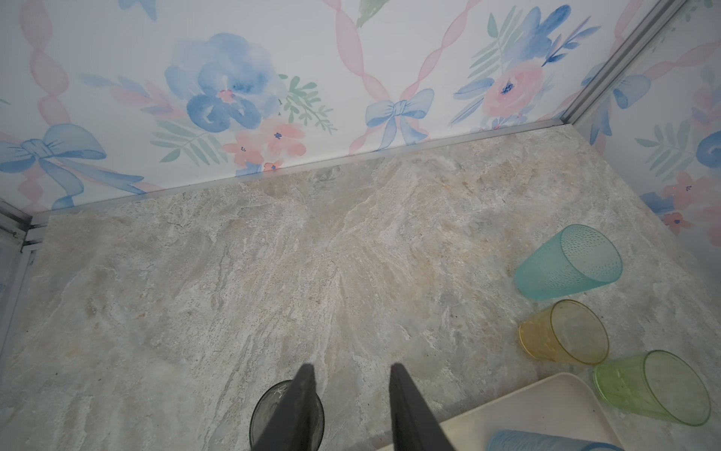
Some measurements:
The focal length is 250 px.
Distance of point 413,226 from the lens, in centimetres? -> ~47 cm
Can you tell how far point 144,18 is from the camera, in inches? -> ~11 in
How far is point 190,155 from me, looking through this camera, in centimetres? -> ~44 cm
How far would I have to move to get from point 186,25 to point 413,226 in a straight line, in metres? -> ~0.42 m
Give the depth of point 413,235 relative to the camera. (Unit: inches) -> ~18 in
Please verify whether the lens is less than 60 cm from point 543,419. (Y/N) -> Y
